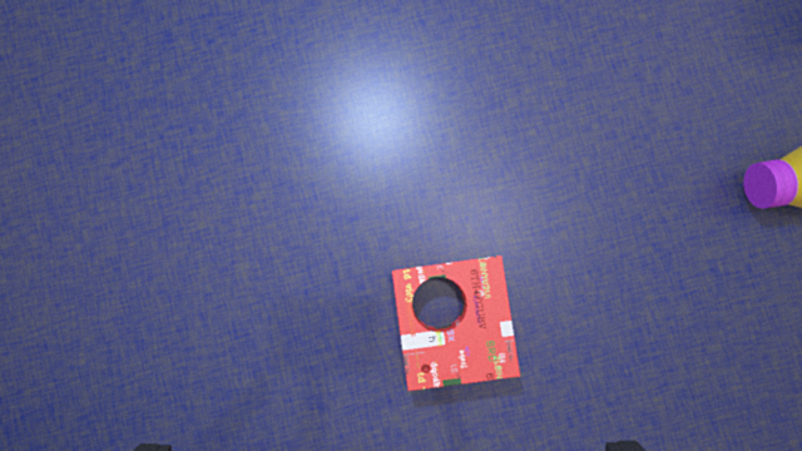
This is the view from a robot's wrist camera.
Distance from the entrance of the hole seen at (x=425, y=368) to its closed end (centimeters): 0.6
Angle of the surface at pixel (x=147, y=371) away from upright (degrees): 90
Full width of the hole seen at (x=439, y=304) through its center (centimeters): 3.6
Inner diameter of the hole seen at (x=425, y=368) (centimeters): 0.6
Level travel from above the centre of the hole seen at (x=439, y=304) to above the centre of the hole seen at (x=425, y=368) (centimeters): 4.2
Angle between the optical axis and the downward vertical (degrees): 5
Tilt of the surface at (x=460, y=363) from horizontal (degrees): 0
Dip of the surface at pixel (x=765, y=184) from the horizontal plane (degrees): 90
